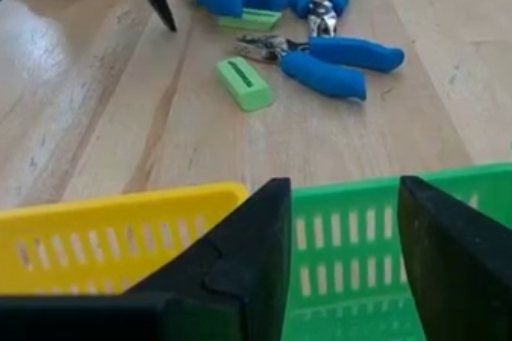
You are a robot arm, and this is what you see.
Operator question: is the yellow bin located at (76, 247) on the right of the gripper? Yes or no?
no
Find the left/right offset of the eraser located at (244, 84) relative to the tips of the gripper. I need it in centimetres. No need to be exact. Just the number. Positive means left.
+5
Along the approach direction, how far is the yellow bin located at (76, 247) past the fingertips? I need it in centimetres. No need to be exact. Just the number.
6
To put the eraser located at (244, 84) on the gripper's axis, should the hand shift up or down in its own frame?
down
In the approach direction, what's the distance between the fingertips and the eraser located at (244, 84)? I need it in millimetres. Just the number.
233
